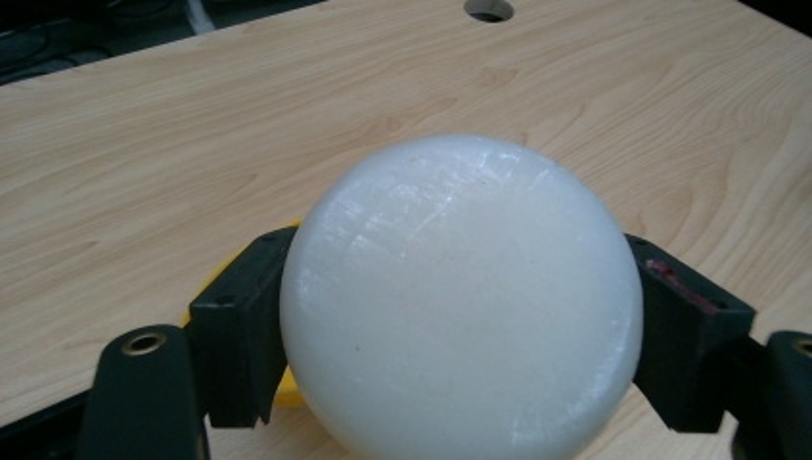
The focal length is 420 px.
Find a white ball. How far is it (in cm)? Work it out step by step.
Location: (464, 303)
Edge pixels: (282, 298), (640, 298)
Size in the image = 640 − 282 = 358 px
Real size ≈ 6.4 cm
Distance from the camera = focal length × real size / size in the image = 420 × 6.4 / 358 = 7.5 cm
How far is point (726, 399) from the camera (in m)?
0.069
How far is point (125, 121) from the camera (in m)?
0.294
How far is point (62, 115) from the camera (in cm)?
29.4
